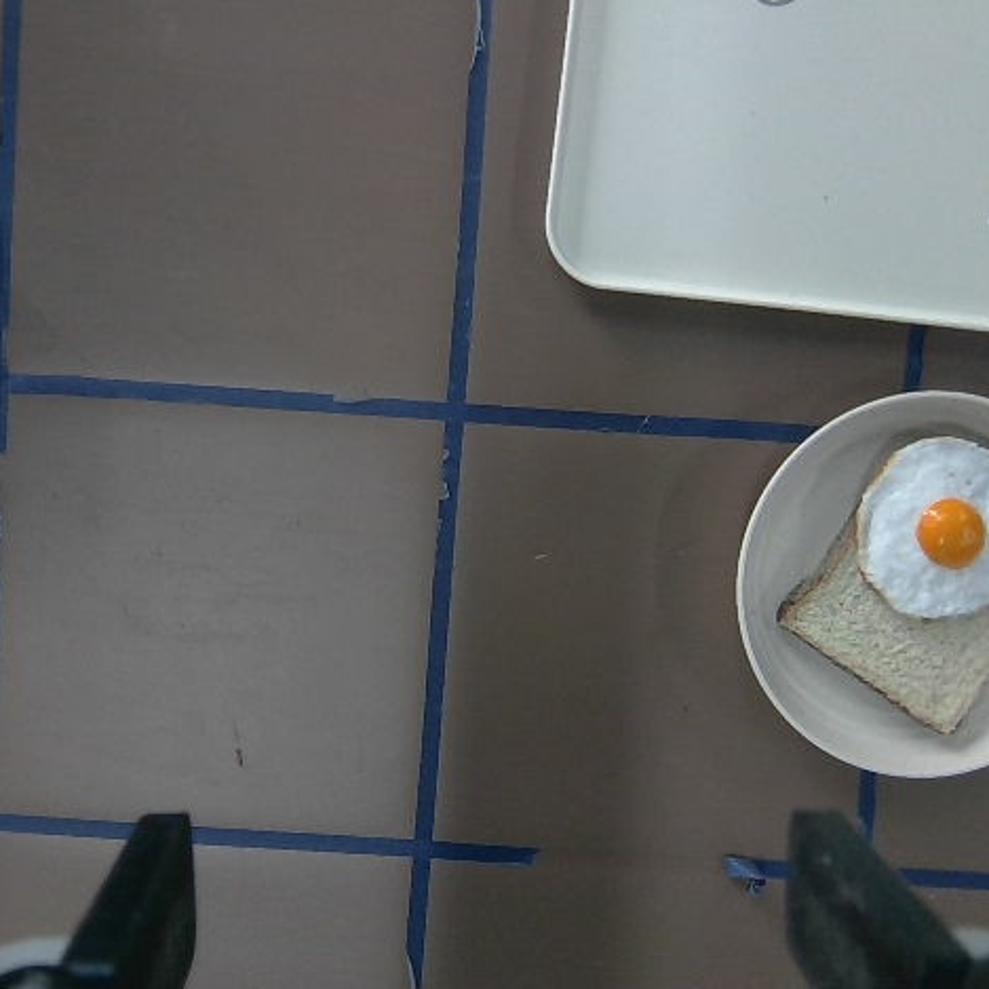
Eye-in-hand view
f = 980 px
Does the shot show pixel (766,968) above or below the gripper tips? below
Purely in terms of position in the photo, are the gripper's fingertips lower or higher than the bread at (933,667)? lower
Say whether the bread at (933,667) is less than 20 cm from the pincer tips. no
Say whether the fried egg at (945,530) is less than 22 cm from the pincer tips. no
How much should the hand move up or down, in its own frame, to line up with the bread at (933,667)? 7.5 cm down
